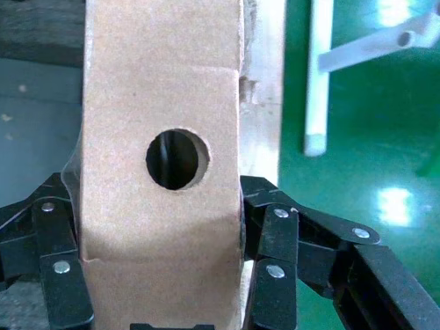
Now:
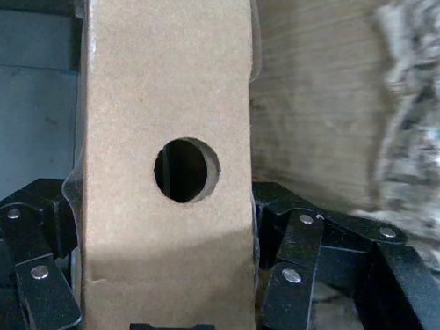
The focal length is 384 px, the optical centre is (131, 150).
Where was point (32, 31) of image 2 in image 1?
[56, 77]
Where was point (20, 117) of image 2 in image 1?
[44, 135]
